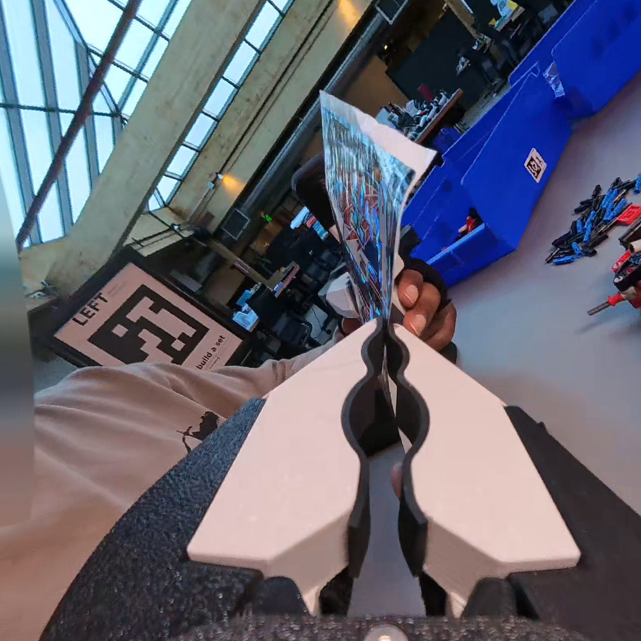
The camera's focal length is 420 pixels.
- depth of pixel column 611, row 4
Measure in mm.
= 486
- How far is pixel column 221, row 34 from me, looking through this camera? Measure in mm.
= 5095
- Which is at a greater distance from the camera, pixel column 392, row 368 or pixel column 197, row 386?
= pixel column 197, row 386
- is pixel column 474, row 532 nearer to camera compared to pixel column 73, row 329
Return a boolean.
= true
- Estimate the true distance between pixel column 221, row 34 and pixel column 73, row 329. Measure in mm.
= 5287
- I want to know how far pixel column 401, row 279 is from the camera. Measure in mm.
= 306
- Distance from pixel column 197, row 386 to pixel column 474, row 532? Measure in mm.
= 471
